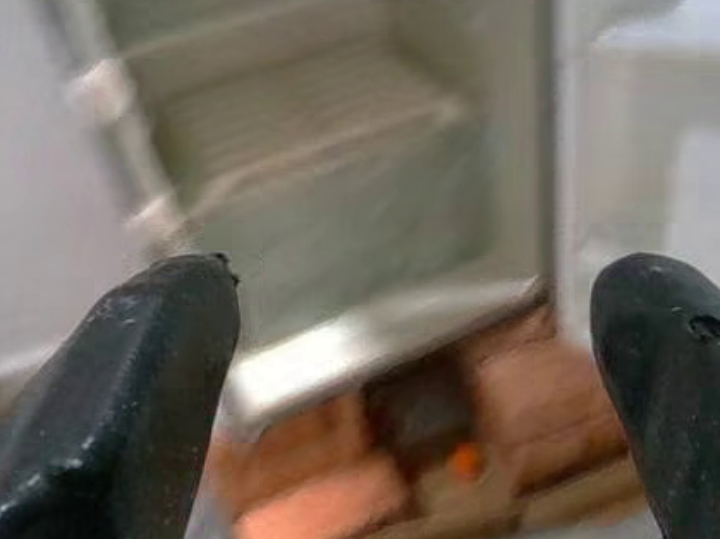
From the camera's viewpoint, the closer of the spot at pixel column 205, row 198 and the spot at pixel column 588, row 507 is the spot at pixel column 205, row 198.
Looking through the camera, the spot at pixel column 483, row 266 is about 0.94 meters away.
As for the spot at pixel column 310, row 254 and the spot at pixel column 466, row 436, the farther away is the spot at pixel column 466, row 436.
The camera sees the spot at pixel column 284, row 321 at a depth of 0.89 meters.
